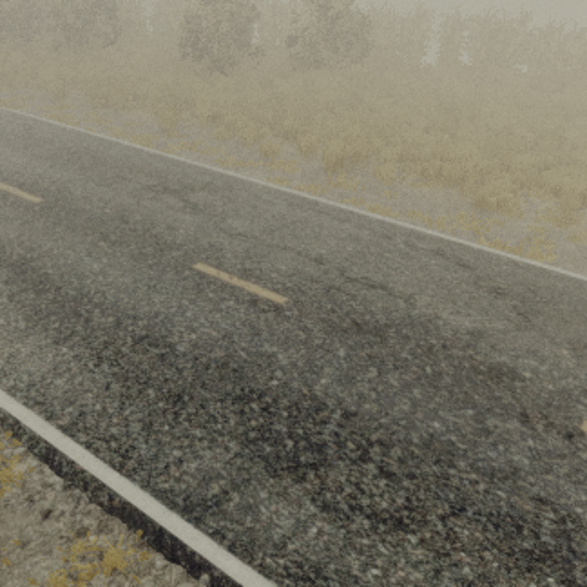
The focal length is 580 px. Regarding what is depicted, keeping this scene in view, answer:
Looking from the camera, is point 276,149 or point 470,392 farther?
point 276,149

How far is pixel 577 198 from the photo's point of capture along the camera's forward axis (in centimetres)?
1138

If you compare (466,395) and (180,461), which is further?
(466,395)

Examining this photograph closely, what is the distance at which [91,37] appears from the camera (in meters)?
26.8

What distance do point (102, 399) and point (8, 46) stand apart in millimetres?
23704

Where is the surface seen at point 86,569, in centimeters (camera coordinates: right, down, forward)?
(-188, 249, 480)

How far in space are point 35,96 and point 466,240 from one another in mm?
14840

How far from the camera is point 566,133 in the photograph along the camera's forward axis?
15.3 meters

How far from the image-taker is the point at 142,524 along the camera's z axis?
514 centimetres

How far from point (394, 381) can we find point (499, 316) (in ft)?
7.27

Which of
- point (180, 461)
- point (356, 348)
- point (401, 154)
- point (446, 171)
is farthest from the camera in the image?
point (401, 154)

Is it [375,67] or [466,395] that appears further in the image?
[375,67]

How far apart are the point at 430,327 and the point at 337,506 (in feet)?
10.9

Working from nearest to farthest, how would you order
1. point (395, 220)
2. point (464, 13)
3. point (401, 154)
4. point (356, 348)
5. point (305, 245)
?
point (356, 348) < point (305, 245) < point (395, 220) < point (401, 154) < point (464, 13)

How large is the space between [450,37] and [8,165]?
51.4ft

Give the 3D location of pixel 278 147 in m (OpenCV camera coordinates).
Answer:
(-0.39, -3.27, 14.59)

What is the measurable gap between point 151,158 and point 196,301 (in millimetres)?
6567

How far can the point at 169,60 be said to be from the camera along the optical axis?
71.4ft

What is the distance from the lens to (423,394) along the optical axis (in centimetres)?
663

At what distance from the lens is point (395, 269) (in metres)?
9.31

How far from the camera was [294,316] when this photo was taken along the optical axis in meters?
8.01

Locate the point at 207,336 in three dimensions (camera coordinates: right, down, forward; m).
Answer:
(-1.13, 0.60, 7.59)

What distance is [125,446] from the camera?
5.92 meters
